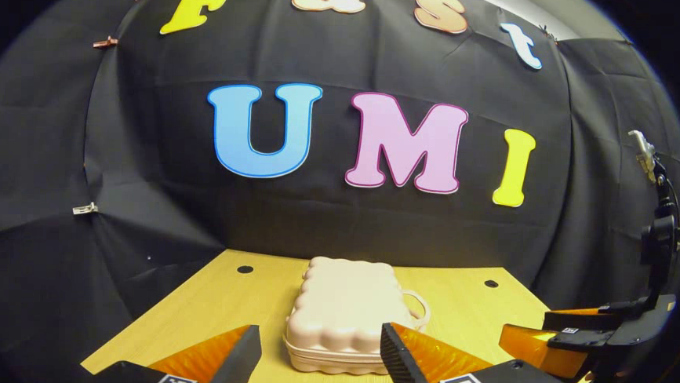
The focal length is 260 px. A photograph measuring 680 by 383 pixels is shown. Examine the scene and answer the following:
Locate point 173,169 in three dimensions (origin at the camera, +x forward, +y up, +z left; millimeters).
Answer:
(678, 92, 530)

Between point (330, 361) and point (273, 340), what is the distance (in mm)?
166

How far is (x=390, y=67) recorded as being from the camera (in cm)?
61.5

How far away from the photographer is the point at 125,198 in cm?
59.1

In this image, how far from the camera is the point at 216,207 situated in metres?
0.723

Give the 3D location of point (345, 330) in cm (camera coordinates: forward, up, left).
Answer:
(34.2, -25.0, -1.3)

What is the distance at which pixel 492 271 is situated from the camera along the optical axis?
2.654 ft

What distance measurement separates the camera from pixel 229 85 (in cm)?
61.4

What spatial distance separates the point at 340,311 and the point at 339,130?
506 mm

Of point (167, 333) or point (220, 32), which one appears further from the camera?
point (220, 32)

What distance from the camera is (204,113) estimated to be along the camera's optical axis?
0.631 metres

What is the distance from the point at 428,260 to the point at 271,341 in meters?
0.580

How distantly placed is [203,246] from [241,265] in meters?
0.172

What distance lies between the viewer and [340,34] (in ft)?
1.921

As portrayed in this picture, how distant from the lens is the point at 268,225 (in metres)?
0.746

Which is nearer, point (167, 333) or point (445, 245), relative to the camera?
point (167, 333)

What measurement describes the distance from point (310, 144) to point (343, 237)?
13.01 inches

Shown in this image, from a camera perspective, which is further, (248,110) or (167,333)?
(248,110)

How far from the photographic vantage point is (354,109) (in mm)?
649

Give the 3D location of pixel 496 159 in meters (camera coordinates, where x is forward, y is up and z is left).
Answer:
(0.684, 0.125, -0.497)

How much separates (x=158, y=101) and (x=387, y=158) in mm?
746
